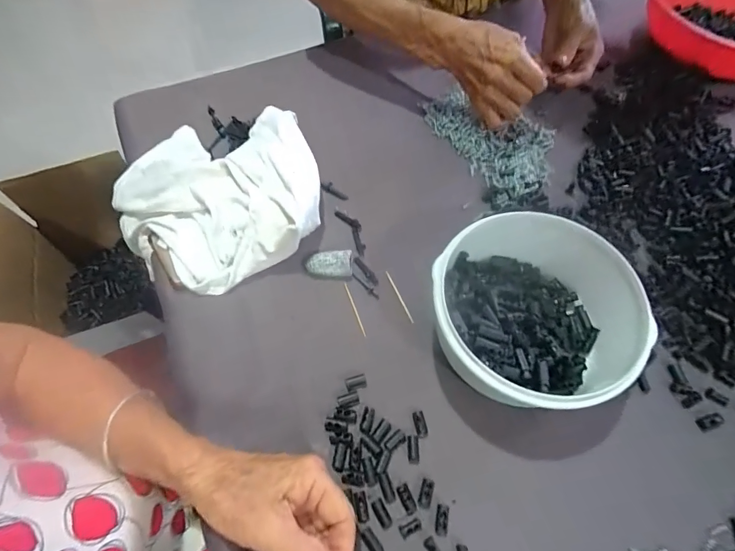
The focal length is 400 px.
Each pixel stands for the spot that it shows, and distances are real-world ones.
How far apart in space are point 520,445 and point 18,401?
374 mm

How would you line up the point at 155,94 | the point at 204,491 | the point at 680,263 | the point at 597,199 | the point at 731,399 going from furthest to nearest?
the point at 155,94, the point at 597,199, the point at 680,263, the point at 731,399, the point at 204,491

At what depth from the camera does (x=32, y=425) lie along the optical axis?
0.899 ft

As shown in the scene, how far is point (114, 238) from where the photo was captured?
894 millimetres

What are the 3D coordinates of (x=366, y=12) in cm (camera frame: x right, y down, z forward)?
(-0.2, -30.7, 46.3)

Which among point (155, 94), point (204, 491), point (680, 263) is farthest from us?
point (155, 94)

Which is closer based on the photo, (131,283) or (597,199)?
(597,199)

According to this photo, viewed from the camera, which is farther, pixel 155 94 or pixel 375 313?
pixel 155 94

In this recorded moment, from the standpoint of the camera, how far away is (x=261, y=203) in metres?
0.39

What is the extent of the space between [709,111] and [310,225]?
0.51 m

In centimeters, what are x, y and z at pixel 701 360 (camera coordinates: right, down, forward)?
(30.0, 7.6, 35.6)

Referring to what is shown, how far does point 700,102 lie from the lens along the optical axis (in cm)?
49.4

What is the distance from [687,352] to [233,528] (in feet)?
1.31

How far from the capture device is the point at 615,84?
1.720 feet

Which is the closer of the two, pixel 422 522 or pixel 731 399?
pixel 422 522

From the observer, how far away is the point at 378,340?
0.37 m

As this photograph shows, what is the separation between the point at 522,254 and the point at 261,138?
30.3 cm

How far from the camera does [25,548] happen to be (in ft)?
0.63

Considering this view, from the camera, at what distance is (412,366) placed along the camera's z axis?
1.169 feet

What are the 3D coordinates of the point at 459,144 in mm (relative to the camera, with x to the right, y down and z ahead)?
(111, -158, 480)

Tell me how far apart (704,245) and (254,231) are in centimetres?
43.8

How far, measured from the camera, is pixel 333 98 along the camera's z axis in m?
0.53

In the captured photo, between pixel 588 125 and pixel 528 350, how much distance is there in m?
0.34
